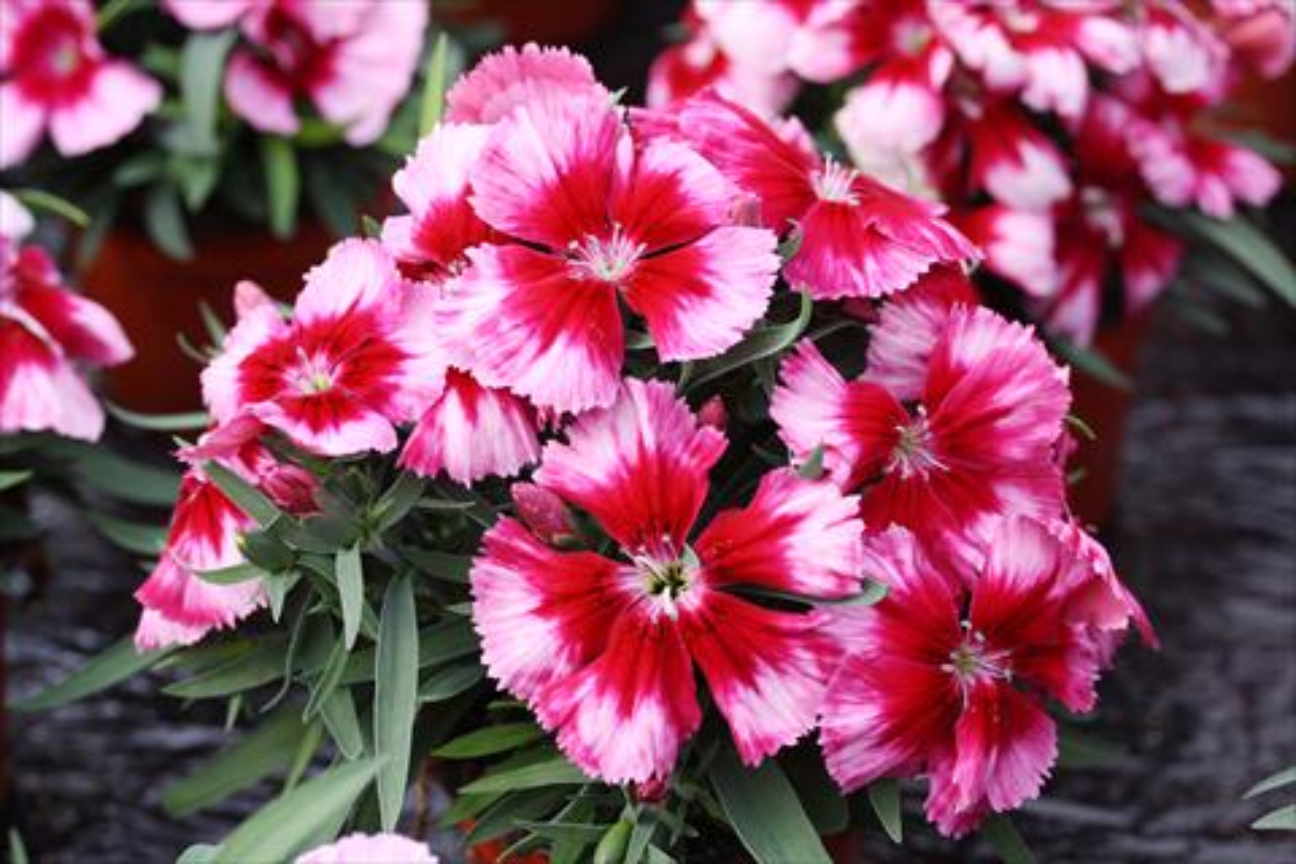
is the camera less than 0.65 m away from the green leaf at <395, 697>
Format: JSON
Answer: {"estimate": true}
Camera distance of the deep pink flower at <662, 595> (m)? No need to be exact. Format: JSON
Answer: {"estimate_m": 0.33}
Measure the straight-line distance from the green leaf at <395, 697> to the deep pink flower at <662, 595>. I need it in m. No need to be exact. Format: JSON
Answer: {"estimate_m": 0.03}
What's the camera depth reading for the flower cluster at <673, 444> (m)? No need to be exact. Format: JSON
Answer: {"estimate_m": 0.33}
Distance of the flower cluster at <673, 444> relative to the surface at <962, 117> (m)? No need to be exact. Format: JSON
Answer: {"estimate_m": 0.16}
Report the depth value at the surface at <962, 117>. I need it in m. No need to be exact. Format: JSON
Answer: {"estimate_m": 0.48}
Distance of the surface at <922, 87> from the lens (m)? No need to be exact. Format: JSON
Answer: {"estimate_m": 0.47}
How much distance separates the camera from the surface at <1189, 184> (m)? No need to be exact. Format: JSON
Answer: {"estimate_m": 0.50}
